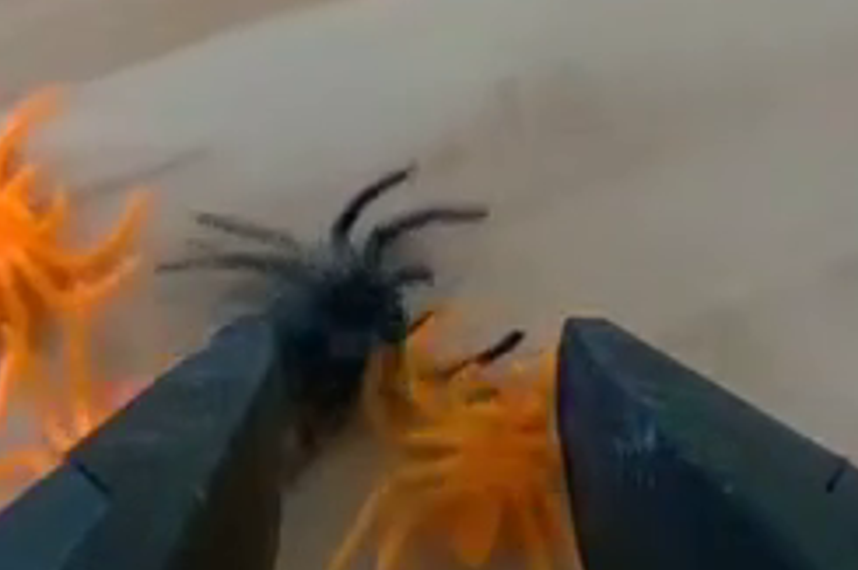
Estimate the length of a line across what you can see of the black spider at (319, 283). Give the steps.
Physical size ≈ 2.2 cm
Edge pixels: (224, 217), (401, 341)
Size in pixels = √((401 − 224)² + (341 − 217)²) = 216 px
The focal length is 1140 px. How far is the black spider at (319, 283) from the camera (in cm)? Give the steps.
Distance from the camera = focal length × physical size / size in pixels = 1140 × 2.2 / 216 = 11.6 cm
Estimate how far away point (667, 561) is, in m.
0.080
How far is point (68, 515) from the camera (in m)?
0.067
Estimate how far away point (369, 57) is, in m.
0.120
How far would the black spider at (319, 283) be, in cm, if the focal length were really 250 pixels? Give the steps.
Distance from the camera = focal length × physical size / size in pixels = 250 × 2.2 / 216 = 2.5 cm
